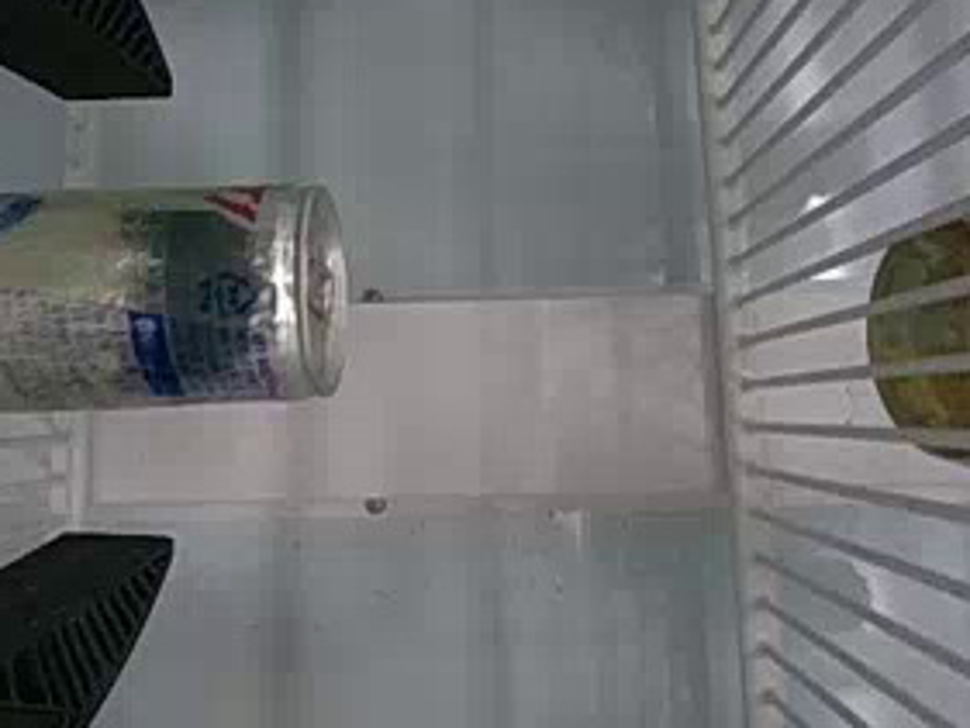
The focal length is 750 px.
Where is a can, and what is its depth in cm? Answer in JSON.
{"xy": [74, 298], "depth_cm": 16.0}
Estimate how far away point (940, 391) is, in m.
0.18
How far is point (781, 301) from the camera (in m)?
0.29
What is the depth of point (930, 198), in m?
0.32
